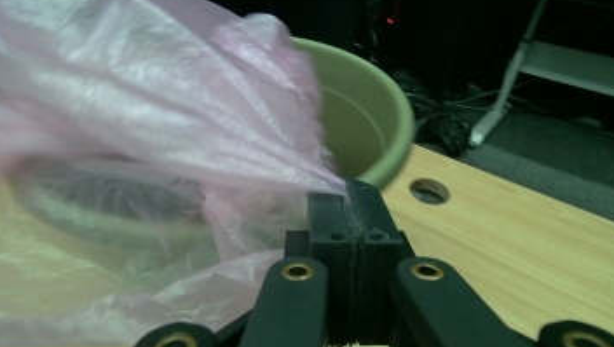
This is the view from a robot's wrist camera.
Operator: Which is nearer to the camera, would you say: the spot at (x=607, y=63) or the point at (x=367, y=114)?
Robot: The point at (x=367, y=114)
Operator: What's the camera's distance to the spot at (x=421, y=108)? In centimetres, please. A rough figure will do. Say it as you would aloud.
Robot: One hundred eighty-seven centimetres
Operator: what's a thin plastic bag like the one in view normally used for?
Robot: holding trash or carrying things
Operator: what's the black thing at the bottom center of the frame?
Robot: a robot gripper
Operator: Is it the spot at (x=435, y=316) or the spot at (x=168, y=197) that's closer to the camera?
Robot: The spot at (x=435, y=316)
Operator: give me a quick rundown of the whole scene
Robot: A black gripper is pinching a thin pinkish plastic bag over a light wood table. A greenish round container sits behind and under the plastic. The background is dark, with cables on the floor and a light-coloured furniture leg at the upper right.
